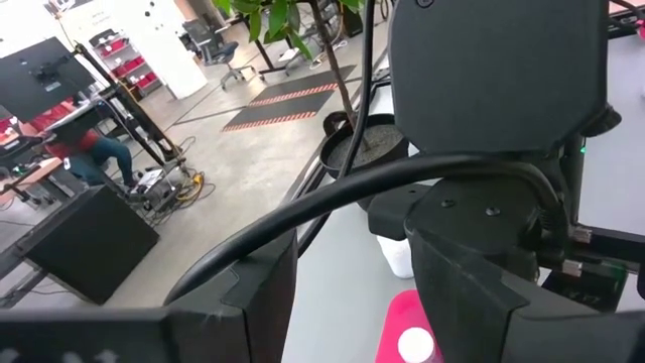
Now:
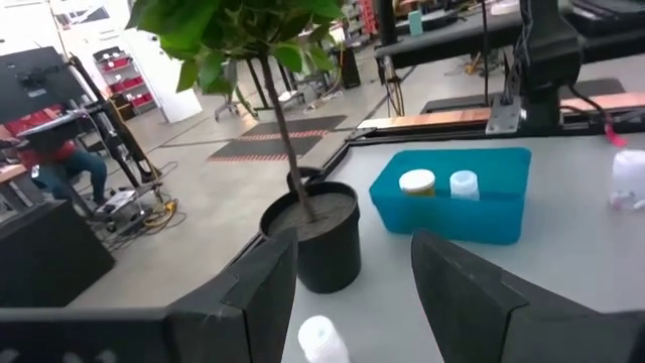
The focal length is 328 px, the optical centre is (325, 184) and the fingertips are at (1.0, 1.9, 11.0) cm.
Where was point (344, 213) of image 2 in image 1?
[394, 139]
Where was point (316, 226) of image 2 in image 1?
[371, 153]
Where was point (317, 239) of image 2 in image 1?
[373, 162]
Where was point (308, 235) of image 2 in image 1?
[365, 161]
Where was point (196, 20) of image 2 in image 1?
out of view
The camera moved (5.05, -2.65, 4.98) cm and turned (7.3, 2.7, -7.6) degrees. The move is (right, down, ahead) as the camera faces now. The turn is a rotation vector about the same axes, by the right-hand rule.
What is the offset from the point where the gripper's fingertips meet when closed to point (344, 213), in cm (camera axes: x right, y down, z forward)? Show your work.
Same point in image 1: (394, 139)
Lens distortion: small
Corrected for the turn = (394, 139) rotated by (-7.3, -2.7, 7.6) degrees = (380, 189)
Disparity in x = 380 - 344 = 36 px
Pixels from centre = 380 - 325 = 55 px
Depth = (focal length * move right - pixels from centre * move ahead) / disparity = (328 * 5.05 - 55 * 4.98) / 36 = (1656.4 - 273.9) / 36 = 1382.5 / 36 = 38.4 cm
Right of the camera = (x - centre x) * depth / focal length = (344 - 325) * 38.4 / 328 = 2.2 cm
Down from the camera = (y - centre y) * depth / focal length = (213 - 184) * 38.4 / 328 = 3.4 cm
Offset = (right, down, depth) - fingertips = (2.2, 3.4, 38.4) - (1.0, 1.9, 11.0) = (1.2, 1.5, 27.4) cm
Between the fingers? no
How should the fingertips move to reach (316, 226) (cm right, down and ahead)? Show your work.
Same point in image 1: (371, 153)
Lens distortion: small
Corrected for the turn = (371, 153) rotated by (-7.3, -2.7, 7.6) degrees = (356, 200)
Disparity in x = 356 - 316 = 40 px
Pixels from centre = 356 - 325 = 31 px
Depth = (focal length * move right - pixels from centre * move ahead) / disparity = (328 * 5.05 - 31 * 4.98) / 40 = (1656.4 - 154.38) / 40 = 1502.02 / 40 = 37.6 cm
Right of the camera = (x - centre x) * depth / focal length = (316 - 325) * 37.6 / 328 = -1.0 cm
Down from the camera = (y - centre y) * depth / focal length = (226 - 184) * 37.6 / 328 = 4.8 cm
Offset = (right, down, depth) - fingertips = (-1.0, 4.8, 37.6) - (1.0, 1.9, 11.0) = (-2.0, 2.9, 26.6) cm
Between the fingers? no
